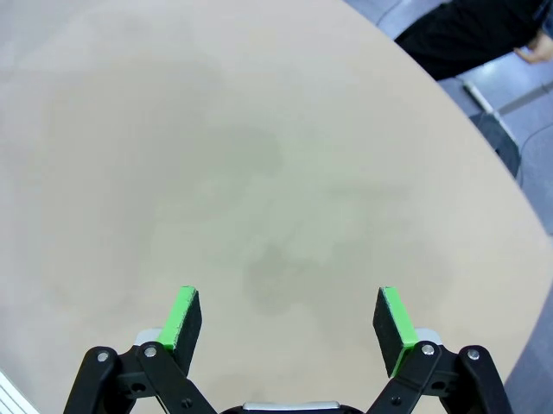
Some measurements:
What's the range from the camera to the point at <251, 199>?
0.282 m.
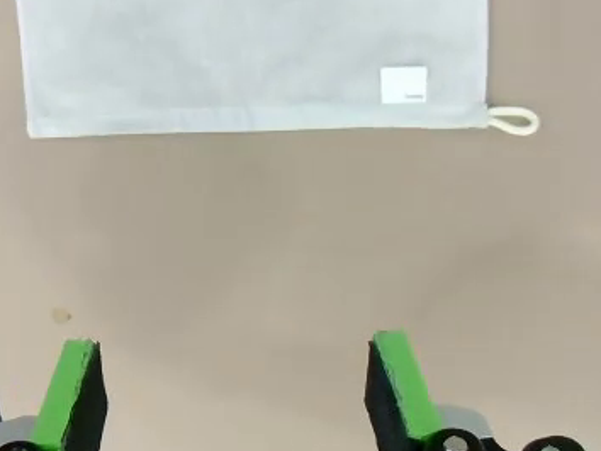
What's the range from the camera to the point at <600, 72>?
0.392 m.
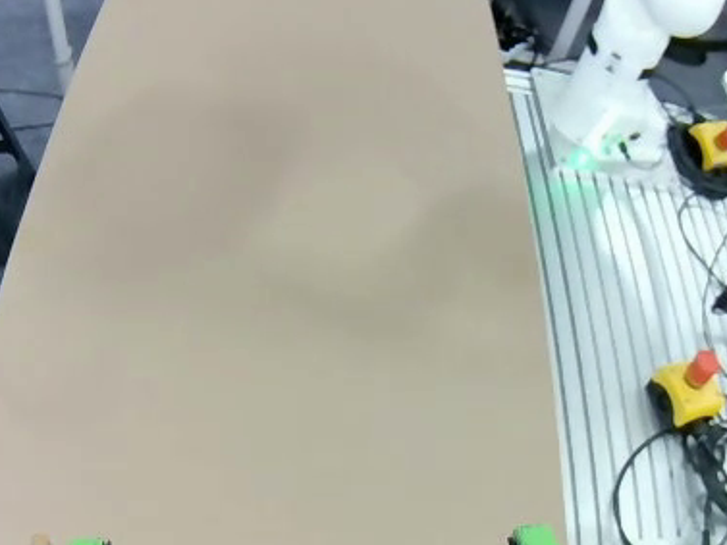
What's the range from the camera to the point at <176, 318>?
0.697 m.
